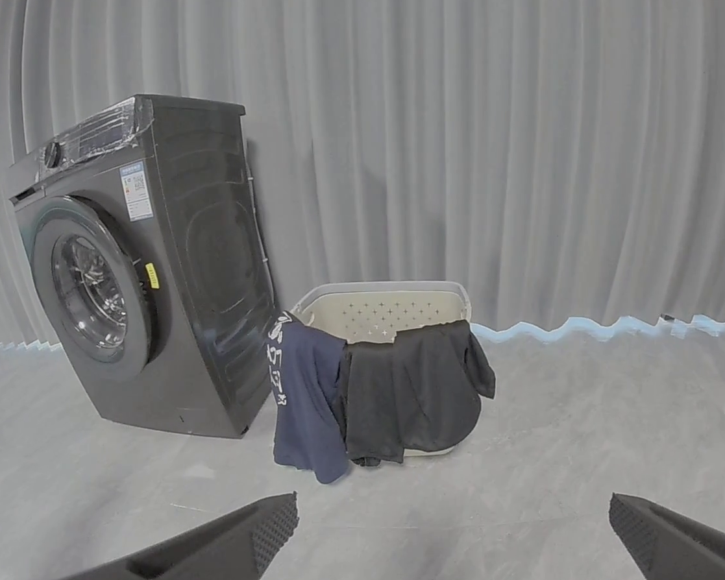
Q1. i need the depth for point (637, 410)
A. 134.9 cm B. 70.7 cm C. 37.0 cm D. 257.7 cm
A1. B

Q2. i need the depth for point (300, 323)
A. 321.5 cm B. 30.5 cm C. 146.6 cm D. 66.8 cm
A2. D

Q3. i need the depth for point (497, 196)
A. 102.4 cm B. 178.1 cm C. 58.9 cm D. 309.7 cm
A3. A

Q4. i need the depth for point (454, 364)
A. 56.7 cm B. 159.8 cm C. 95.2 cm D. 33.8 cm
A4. A

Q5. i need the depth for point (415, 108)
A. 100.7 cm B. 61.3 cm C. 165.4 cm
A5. A

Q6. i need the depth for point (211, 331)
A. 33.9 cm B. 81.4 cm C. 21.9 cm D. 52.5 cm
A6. B

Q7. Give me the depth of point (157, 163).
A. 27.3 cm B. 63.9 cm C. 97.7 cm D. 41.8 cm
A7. B

